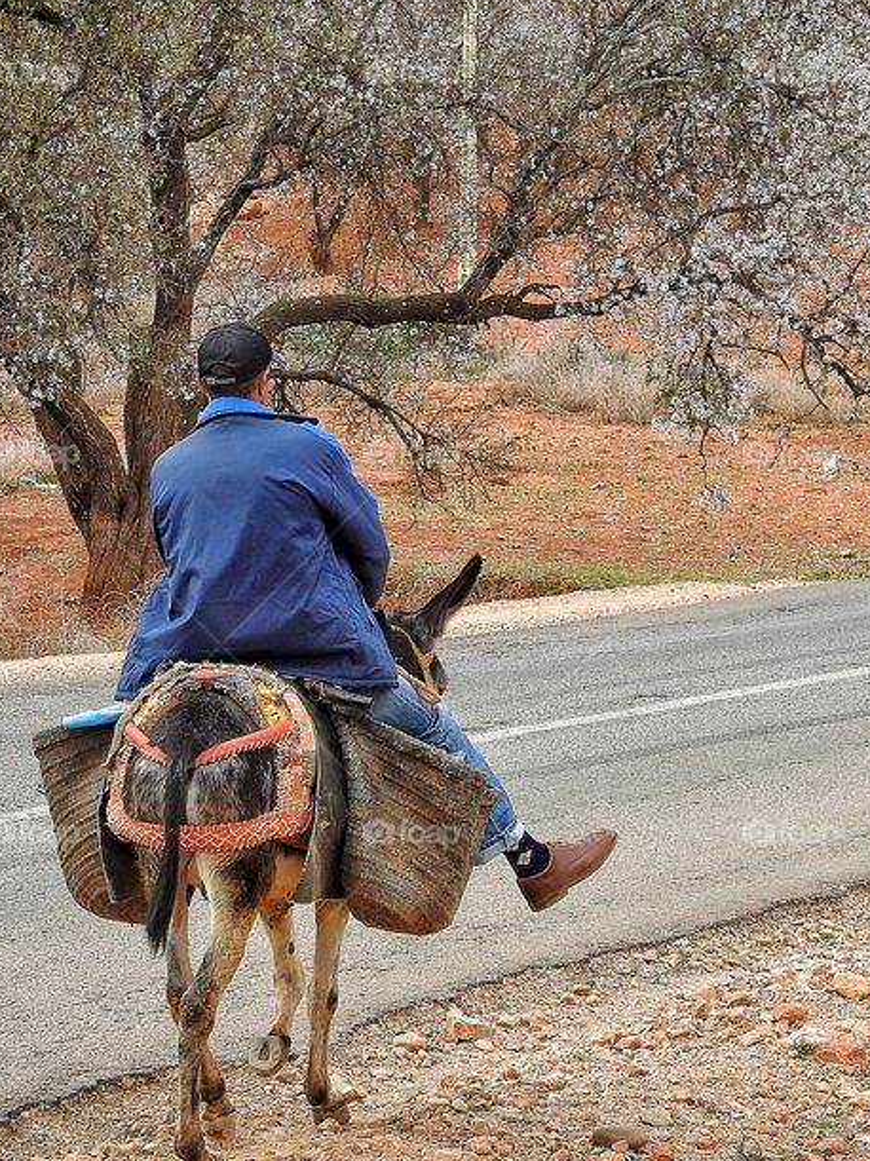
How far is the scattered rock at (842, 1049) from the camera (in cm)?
1253.1
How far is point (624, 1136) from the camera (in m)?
11.039
